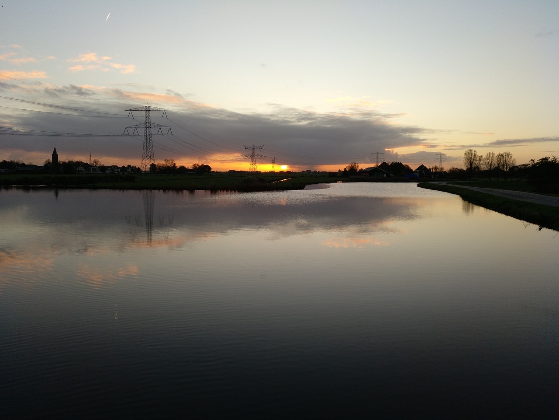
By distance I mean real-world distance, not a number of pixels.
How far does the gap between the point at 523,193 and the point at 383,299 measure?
49090mm

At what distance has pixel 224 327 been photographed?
878 centimetres

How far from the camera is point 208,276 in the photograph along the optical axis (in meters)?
13.1

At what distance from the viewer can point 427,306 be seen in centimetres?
1022

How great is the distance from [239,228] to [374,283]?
1298 cm

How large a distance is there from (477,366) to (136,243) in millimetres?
16045

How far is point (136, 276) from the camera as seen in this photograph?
1312 centimetres

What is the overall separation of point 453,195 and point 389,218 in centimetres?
3386

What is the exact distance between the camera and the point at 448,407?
5.93 meters

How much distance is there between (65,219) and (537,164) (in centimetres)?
5435

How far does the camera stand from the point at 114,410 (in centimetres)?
590

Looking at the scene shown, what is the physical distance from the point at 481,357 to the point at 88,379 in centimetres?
696

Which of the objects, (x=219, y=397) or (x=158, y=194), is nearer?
(x=219, y=397)

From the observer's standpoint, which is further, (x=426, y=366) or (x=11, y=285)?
(x=11, y=285)

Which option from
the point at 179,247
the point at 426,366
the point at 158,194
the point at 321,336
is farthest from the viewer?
the point at 158,194

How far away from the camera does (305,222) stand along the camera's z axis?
86.2 ft

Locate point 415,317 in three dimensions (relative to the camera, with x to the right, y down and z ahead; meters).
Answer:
(3.19, 2.53, 9.38)

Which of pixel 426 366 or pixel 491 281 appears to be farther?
pixel 491 281

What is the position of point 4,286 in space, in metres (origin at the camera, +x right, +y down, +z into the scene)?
(-8.24, 2.30, 11.96)

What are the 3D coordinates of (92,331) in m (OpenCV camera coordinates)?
(-4.01, 2.60, 8.58)

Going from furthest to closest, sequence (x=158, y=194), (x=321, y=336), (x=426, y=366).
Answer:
(x=158, y=194)
(x=321, y=336)
(x=426, y=366)

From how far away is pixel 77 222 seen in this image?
88.4 feet

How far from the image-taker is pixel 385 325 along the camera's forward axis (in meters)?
8.90
